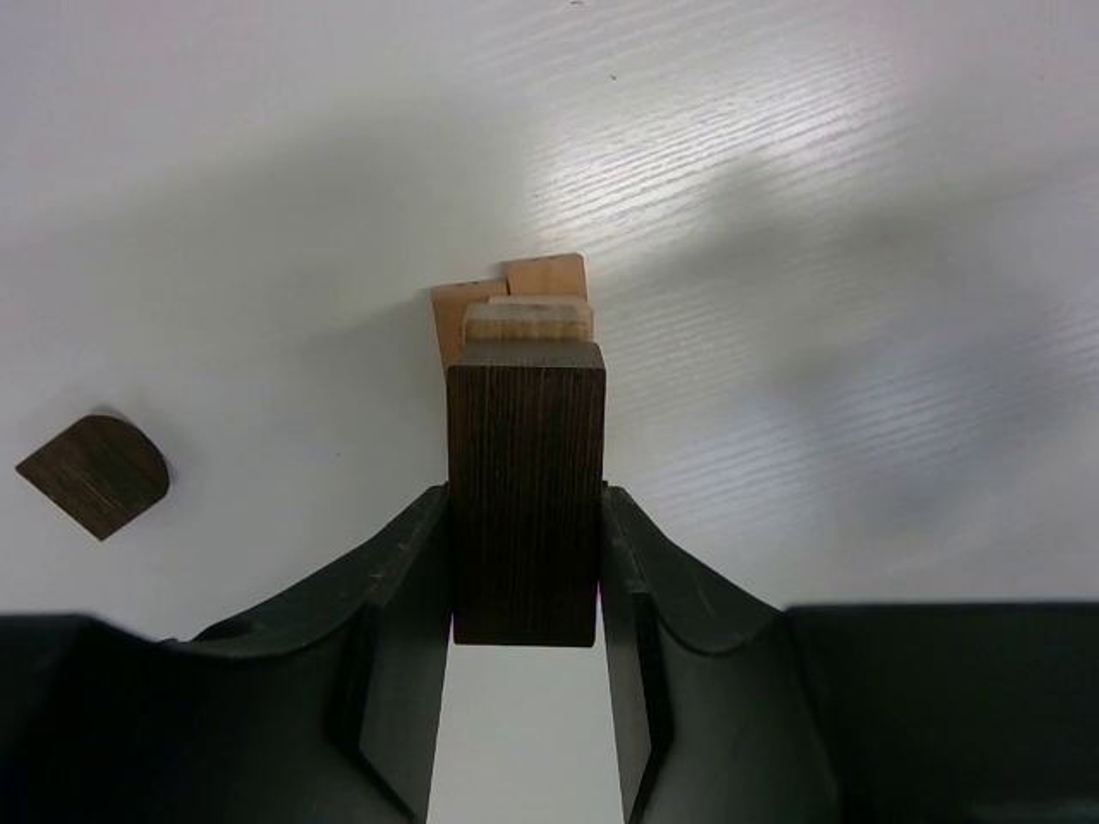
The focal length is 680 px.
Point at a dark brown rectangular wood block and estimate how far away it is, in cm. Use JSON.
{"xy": [524, 399], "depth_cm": 13.2}
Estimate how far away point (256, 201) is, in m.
0.212
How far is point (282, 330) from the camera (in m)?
0.225
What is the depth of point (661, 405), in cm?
24.4
